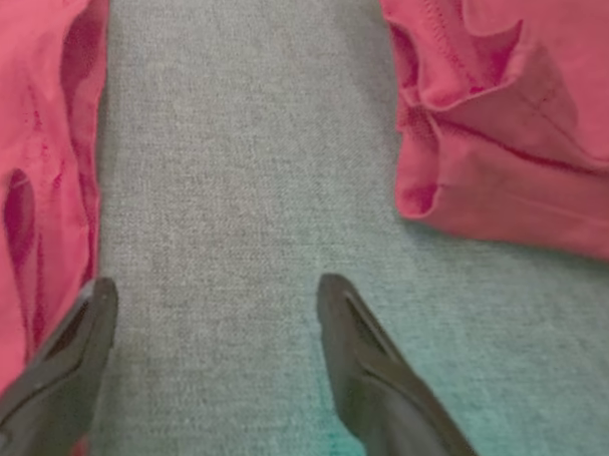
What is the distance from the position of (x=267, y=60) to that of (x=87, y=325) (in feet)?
0.405

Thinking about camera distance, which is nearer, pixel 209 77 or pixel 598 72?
pixel 598 72

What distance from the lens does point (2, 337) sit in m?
0.086

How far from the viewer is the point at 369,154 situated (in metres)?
0.154

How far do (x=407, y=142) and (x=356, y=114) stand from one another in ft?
0.100

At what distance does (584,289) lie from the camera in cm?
13.8

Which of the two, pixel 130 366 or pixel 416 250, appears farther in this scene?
pixel 416 250

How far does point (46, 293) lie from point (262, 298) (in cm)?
4.8

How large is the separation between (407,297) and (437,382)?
0.021 metres

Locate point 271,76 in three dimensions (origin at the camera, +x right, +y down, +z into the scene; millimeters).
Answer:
(-12, -51, 171)

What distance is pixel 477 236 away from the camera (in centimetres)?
13.8

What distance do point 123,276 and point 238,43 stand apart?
10.7 centimetres

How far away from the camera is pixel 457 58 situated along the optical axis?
0.134 m

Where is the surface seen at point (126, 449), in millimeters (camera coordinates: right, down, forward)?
(-33, 42, 88)

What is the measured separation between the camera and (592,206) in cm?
13.6

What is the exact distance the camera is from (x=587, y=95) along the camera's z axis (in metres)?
0.134

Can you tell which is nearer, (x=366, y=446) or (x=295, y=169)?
(x=366, y=446)

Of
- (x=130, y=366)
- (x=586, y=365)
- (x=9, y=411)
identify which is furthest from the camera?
(x=586, y=365)

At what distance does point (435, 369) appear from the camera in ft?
0.373

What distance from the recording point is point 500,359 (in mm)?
119

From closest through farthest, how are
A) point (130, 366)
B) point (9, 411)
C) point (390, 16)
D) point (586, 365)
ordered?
point (9, 411), point (130, 366), point (586, 365), point (390, 16)

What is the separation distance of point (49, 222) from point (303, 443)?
0.074 metres

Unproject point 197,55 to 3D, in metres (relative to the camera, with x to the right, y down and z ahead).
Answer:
(-0.037, -0.060, 0.171)
